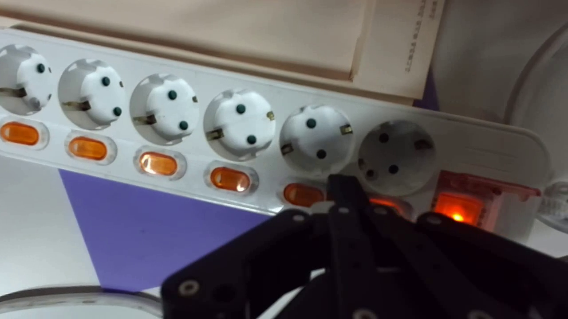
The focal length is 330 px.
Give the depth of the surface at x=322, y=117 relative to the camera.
About 184mm.
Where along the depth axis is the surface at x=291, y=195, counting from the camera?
About 177mm.
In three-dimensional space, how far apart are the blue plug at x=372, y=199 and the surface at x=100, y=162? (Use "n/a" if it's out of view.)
n/a
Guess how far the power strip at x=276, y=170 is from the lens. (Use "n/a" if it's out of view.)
About 178mm.
